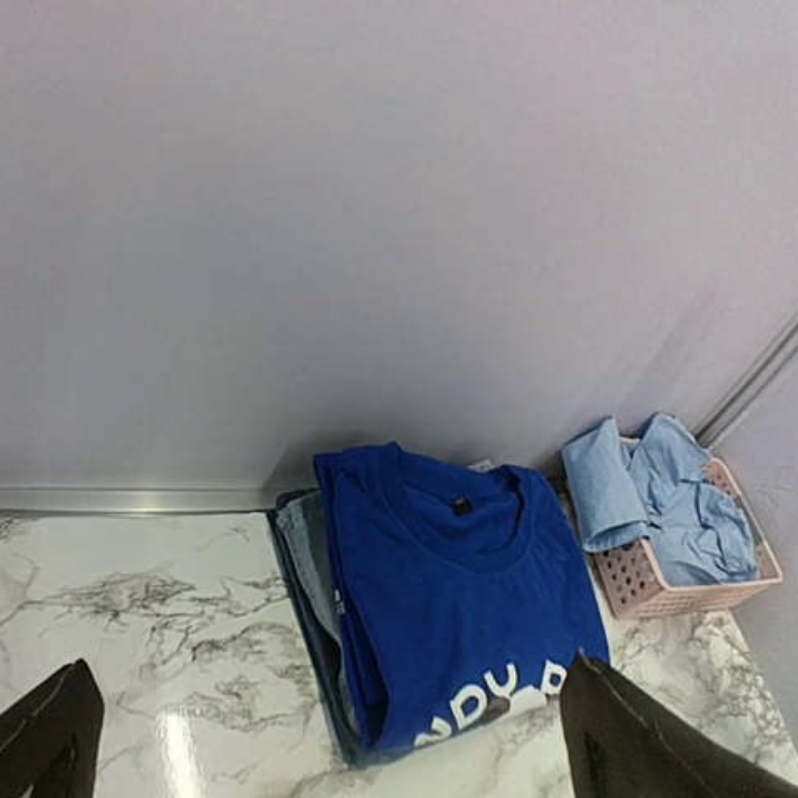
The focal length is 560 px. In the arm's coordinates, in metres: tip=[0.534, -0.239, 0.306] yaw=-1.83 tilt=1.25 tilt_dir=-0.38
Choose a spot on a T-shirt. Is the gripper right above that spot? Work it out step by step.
T-shirt: at (458, 582)
Where the gripper would land: below the picture
Error right in the picture ≈ 0.173 m
Error up in the picture ≈ 0.159 m
Picture right, in the arm's axes = (cos(yaw), sin(yaw)) = (cos(-1.83), sin(-1.83)) = (-0.256, -0.967)
Picture up, in the arm's axes = (-sin(yaw), cos(yaw)) = (0.967, -0.256)
Move = error right × picture right + error up × picture up = 0.173 × (-0.256, -0.967) + 0.159 × (0.967, -0.256) = (0.109, -0.208) m
New position = tip + move = (0.534, -0.239) + (0.109, -0.208) = (0.643, -0.447) m
Length of the move = √(0.109² + (-0.208)²) = 0.235 m
Lined up (within 0.02 m)? 0.235 ≥ 0.02, so no
